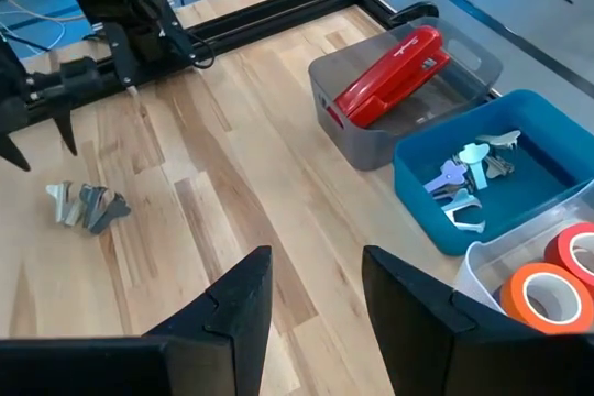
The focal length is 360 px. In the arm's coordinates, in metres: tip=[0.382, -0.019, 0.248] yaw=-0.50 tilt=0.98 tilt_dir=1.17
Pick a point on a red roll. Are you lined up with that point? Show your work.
Red roll: at (587, 245)
Going straight down, the gripper lands at: (342, 381)
Offset right in the picture ≈ 0.230 m
Offset up in the picture ≈ 0.099 m
Picture right, in the arm's axes = (cos(yaw), sin(yaw)) = (cos(-0.50), sin(-0.50)) = (0.878, -0.479)
Picture up, in the arm's axes = (-sin(yaw), cos(yaw)) = (0.479, 0.878)
Move = offset right × picture right + offset up × picture up = 0.230 × (0.878, -0.479) + 0.099 × (0.479, 0.878) = (0.249, -0.023) m
Goal = tip + move = (0.382, -0.019) + (0.249, -0.023) = (0.631, -0.042) m
Length of the move = √(0.249² + (-0.023)²) = 0.250 m
Lined up (within 0.02 m)? 0.250 ≥ 0.02, so no
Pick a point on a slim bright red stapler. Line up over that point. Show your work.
Slim bright red stapler: at (409, 64)
Going straight down, the gripper lands at: (342, 381)
Offset right in the picture ≈ 0.111 m
Offset up in the picture ≈ 0.328 m
Picture right, in the arm's axes = (cos(yaw), sin(yaw)) = (cos(-0.50), sin(-0.50)) = (0.878, -0.479)
Picture up, in the arm's axes = (-sin(yaw), cos(yaw)) = (0.479, 0.878)
Move = offset right × picture right + offset up × picture up = 0.111 × (0.878, -0.479) + 0.328 × (0.479, 0.878) = (0.255, 0.235) m
Goal = tip + move = (0.382, -0.019) + (0.255, 0.235) = (0.637, 0.216) m
Length of the move = √(0.255² + 0.235²) = 0.347 m
Lined up before moving (within 0.02 m)? 0.347 ≥ 0.02, so no
